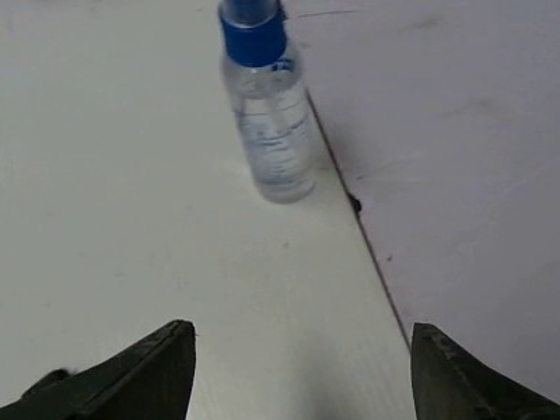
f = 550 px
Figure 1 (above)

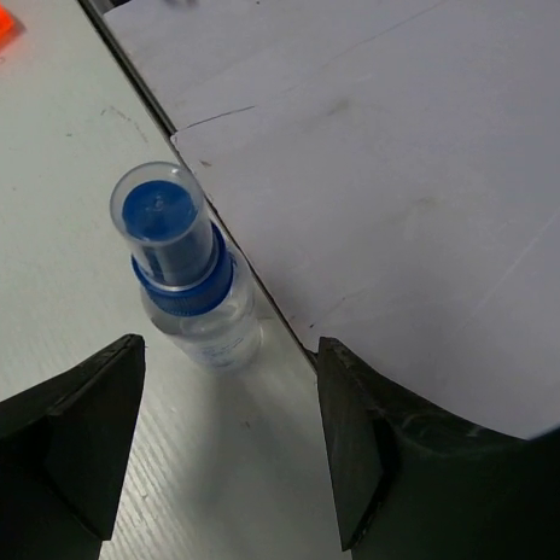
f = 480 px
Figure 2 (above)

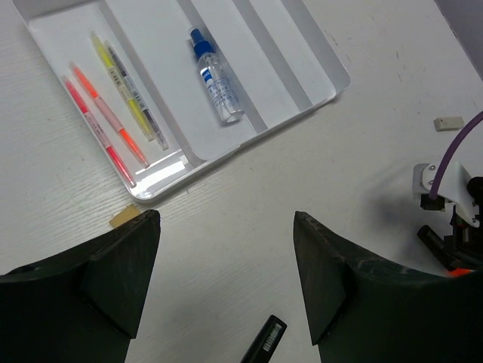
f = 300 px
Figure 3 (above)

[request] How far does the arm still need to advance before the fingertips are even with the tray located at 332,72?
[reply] 0.336 metres
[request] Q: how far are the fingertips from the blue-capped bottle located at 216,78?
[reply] 0.273 metres
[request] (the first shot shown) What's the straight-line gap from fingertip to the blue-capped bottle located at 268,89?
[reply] 0.103 metres
